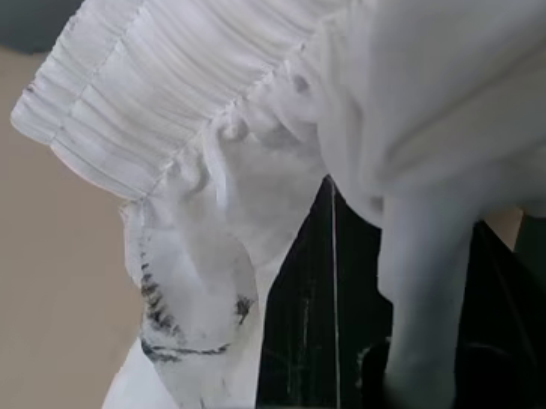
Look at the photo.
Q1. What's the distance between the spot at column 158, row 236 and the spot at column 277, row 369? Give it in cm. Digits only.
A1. 5.8

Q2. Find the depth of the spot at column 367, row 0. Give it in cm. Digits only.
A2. 6.9

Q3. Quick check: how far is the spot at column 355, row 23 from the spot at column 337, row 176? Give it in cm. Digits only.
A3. 1.9

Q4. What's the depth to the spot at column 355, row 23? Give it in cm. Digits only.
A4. 7.0

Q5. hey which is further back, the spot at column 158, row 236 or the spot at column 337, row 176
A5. spot at column 158, row 236

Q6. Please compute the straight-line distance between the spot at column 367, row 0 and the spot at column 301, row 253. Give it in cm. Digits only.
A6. 3.1

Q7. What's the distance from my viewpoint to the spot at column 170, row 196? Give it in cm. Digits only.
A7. 11.6

